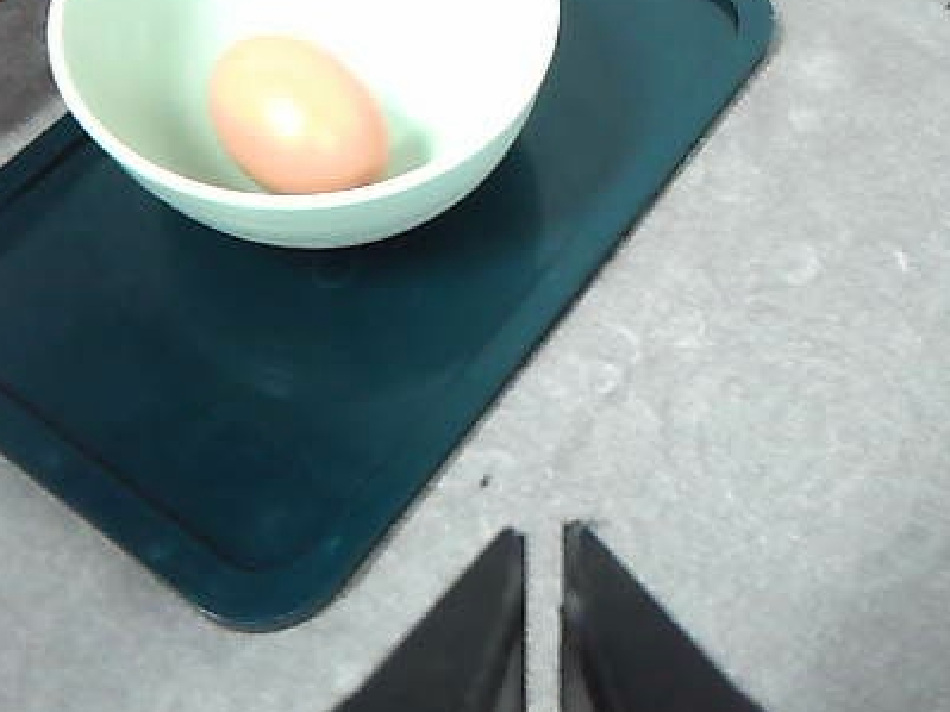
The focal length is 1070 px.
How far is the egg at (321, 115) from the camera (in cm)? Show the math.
True size ≈ 4.7 cm
Edges: (210, 115), (384, 115)
Size in pixels = 384 − 210 = 174 px
Distance = focal length × true size ÷ size in pixels = 1070 × 4.7 ÷ 174 = 28.9 cm
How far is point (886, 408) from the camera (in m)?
0.305
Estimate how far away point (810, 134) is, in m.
0.352
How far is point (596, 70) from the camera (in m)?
0.359
